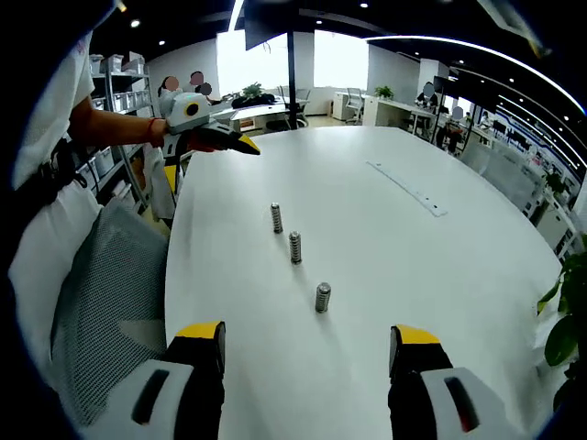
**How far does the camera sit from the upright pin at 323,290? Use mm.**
206 mm.

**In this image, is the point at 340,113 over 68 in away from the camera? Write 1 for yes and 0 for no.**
1

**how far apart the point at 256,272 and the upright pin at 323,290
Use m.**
My estimate is 0.124 m.

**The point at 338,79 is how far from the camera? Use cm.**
Its depth is about 376.0 cm.

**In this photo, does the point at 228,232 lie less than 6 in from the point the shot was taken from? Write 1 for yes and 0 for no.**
0

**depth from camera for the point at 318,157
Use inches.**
Around 23.1 in.

